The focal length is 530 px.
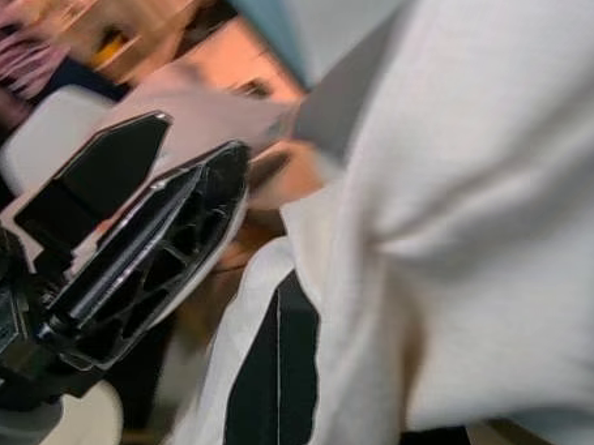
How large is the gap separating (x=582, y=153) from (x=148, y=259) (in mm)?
105

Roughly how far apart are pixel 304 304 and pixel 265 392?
0.051ft

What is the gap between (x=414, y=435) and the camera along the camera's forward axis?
0.211 feet

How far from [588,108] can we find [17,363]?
0.483ft

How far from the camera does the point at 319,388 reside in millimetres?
64

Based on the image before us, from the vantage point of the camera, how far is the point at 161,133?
21.2cm

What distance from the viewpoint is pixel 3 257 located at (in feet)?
0.493

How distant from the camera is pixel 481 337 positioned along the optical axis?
2.58 inches

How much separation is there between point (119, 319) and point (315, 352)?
0.090m

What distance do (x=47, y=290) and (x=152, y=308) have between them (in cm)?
3.3

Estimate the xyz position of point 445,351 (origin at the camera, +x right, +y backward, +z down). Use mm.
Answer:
(18, -65, 16)

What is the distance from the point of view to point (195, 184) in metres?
0.127

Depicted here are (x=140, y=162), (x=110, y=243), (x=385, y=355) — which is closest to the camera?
(x=385, y=355)

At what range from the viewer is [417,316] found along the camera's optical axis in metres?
0.064

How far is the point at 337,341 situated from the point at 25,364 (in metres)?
0.117

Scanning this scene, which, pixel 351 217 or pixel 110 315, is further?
pixel 110 315

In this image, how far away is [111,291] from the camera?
142 mm

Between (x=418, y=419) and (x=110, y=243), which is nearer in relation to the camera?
(x=418, y=419)

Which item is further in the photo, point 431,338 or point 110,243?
point 110,243

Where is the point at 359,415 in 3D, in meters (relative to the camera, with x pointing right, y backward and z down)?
(0.007, -0.062, 0.022)

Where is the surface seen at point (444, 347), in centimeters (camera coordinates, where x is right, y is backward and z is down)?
(1.8, -6.5, 1.5)

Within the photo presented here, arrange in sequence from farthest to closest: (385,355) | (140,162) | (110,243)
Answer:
(140,162) > (110,243) > (385,355)

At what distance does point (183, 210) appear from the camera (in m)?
0.130
